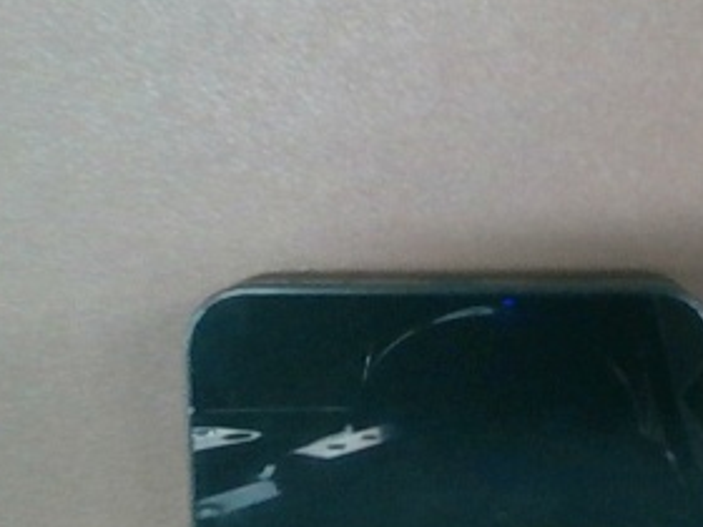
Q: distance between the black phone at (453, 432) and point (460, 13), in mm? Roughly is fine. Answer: 61 mm
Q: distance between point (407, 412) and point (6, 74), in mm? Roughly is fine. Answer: 81 mm
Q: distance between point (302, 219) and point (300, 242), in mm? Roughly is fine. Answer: 3 mm
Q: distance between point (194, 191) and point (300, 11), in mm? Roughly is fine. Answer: 31 mm
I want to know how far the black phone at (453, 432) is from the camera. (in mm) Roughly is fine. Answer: 131 mm
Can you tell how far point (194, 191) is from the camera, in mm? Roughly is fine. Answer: 153 mm
